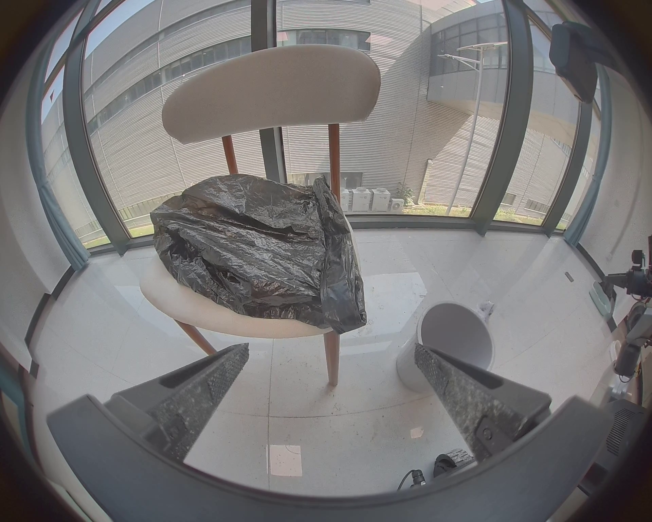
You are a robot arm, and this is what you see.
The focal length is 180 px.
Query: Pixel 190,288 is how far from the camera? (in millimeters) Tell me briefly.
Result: Close to 192 millimetres.
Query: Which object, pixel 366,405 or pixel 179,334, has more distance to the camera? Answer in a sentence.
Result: I think pixel 179,334.
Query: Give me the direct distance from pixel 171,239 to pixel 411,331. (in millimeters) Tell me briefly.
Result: ~755 millimetres
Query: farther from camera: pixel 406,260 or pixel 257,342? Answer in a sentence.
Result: Pixel 406,260 is further.
